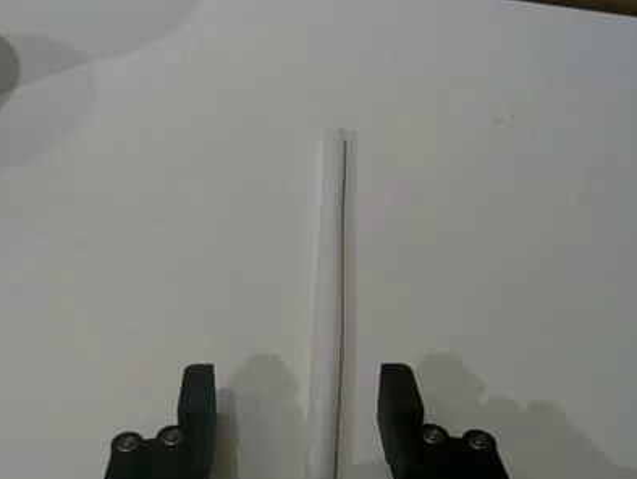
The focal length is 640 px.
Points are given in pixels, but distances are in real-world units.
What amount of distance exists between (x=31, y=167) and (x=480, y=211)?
6.82 inches

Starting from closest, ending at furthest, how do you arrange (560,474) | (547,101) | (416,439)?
(416,439)
(560,474)
(547,101)

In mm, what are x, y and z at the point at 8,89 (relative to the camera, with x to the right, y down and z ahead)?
(-133, -64, 263)

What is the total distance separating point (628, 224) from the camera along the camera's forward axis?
0.251 m

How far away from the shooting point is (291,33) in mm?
303

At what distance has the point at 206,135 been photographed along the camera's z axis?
0.843 ft

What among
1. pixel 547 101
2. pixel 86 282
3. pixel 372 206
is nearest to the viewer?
pixel 86 282

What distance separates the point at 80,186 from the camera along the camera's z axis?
234 millimetres

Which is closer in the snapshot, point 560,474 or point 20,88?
point 560,474

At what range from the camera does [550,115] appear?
28.6cm

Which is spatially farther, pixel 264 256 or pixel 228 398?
pixel 264 256

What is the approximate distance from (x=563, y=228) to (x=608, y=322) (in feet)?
0.134

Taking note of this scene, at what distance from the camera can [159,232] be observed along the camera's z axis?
0.226 m

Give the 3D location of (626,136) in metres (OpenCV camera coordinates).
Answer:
(0.130, -0.043, 0.282)

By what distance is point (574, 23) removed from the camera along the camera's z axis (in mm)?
328

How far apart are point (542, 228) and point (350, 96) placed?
0.097m

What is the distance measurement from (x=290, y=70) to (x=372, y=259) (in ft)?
0.348

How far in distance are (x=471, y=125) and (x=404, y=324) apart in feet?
0.347

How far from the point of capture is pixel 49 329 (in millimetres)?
197

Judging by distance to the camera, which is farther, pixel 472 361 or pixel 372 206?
pixel 372 206

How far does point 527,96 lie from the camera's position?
29.3 centimetres

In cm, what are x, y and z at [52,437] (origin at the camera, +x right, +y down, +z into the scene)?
(-7.7, 5.8, 17.6)

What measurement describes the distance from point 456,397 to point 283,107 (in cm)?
14.0
